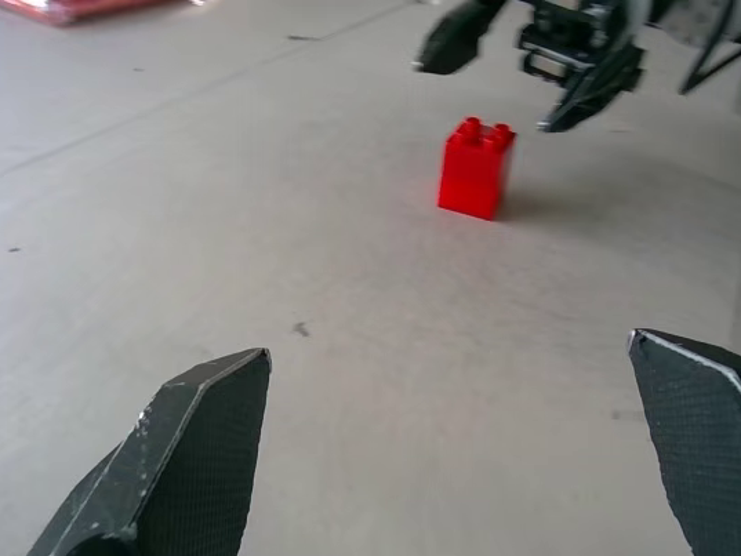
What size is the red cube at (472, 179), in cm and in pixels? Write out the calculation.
True span: about 4.4 cm
Endpoints: (465, 213), (483, 127)
Span in pixels = sqrt((483 - 465)^2 + (213 - 127)^2) = 88 px
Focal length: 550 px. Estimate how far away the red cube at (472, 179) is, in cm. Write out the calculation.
Distance from the camera = focal length * true span / span in pixels = 550 * 4.4 / 88 = 27.5 cm
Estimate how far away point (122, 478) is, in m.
0.062
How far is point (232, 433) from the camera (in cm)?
8.3
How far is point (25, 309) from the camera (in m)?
0.209
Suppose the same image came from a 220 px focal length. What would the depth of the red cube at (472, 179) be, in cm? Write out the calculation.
Distance from the camera = focal length * true span / span in pixels = 220 * 4.4 / 88 = 11.0 cm
